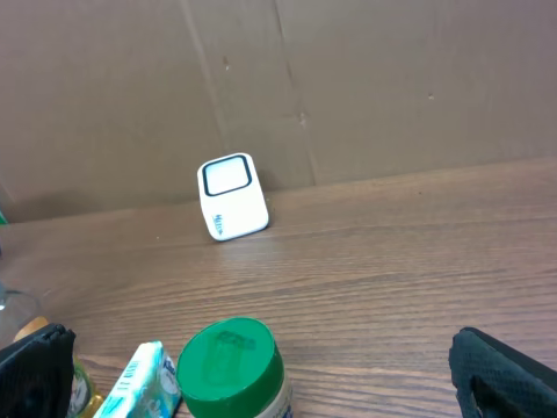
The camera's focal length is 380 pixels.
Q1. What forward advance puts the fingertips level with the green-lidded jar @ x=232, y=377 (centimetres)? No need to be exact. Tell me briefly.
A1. Still 9 centimetres.

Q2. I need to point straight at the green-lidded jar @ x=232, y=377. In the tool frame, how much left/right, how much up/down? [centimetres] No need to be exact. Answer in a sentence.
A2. The gripper should go 2 centimetres to the left and 11 centimetres down.

